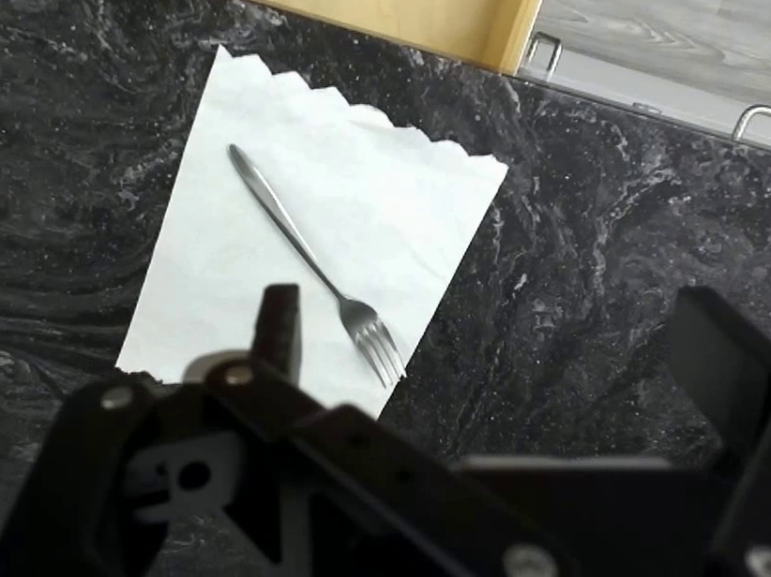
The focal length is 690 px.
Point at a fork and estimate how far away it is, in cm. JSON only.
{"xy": [357, 316], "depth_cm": 48.7}
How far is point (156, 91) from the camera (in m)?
0.43
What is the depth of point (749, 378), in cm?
12.8
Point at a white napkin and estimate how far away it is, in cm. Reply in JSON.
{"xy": [386, 194], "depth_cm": 45.2}
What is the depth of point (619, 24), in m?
1.24
